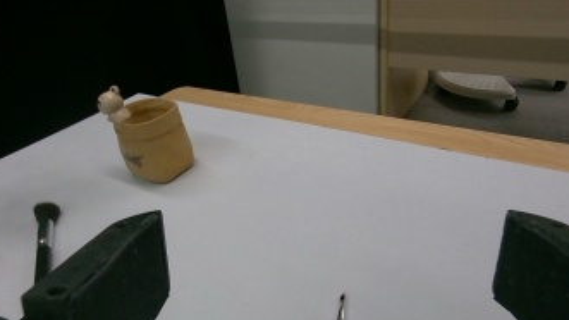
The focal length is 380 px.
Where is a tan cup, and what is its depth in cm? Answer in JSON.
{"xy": [153, 141], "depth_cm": 40.3}
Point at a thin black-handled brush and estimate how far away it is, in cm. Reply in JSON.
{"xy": [47, 210], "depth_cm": 39.6}
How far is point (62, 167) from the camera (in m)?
0.499
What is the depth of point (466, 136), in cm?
47.0
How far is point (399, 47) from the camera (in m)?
1.433
